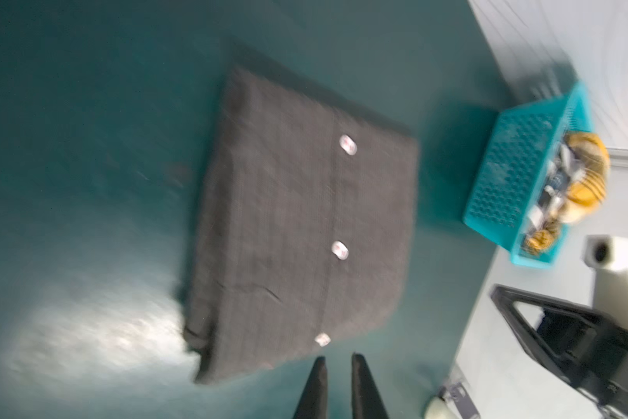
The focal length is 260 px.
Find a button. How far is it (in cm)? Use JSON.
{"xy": [347, 143], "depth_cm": 22.6}
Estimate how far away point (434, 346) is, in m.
0.569
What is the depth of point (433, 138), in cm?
34.7
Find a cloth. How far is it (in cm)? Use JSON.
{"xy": [295, 196], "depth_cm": 19.7}
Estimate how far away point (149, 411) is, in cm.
21.5
